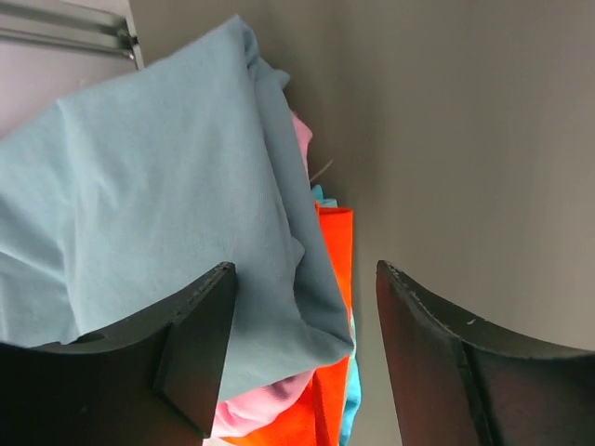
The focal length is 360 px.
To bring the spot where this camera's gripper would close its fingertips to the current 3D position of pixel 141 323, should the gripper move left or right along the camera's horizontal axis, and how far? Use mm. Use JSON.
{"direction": "left", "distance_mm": 38}

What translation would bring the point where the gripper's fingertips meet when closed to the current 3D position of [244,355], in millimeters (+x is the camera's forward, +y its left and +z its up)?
(3, 25, -36)

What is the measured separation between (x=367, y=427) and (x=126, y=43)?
0.40m

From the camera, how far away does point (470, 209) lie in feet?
0.68

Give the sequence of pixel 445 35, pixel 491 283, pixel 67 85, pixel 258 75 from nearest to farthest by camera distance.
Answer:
pixel 258 75, pixel 445 35, pixel 491 283, pixel 67 85

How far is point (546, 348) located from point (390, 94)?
0.18 meters

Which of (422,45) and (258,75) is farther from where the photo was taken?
(422,45)

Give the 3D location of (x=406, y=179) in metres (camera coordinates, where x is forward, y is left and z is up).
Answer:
(0.220, -0.063, 0.027)

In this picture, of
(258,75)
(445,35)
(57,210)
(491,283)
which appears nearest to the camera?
(258,75)

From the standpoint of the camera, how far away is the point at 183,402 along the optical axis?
0.291 feet

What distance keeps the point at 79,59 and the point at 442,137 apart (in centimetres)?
31.9

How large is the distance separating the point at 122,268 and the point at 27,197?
0.349 ft

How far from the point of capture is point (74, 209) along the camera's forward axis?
0.719 ft

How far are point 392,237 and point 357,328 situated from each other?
0.08 m

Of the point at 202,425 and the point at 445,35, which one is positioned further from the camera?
the point at 445,35

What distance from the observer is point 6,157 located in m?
0.22

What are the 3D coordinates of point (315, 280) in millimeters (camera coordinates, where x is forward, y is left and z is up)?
(158, -6, -25)

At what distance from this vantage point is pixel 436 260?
22.3cm

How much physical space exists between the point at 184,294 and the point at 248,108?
0.283ft

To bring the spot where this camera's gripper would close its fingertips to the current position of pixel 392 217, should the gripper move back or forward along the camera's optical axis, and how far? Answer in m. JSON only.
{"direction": "forward", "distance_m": 0.081}

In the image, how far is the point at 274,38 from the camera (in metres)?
0.24

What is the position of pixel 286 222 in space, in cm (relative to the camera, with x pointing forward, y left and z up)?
(15.1, 0.6, 0.0)

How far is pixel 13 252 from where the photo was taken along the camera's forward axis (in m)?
0.23

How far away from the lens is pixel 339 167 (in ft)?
0.78

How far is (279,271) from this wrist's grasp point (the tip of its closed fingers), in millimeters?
12

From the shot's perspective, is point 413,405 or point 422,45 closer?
point 413,405

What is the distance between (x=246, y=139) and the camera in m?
0.15
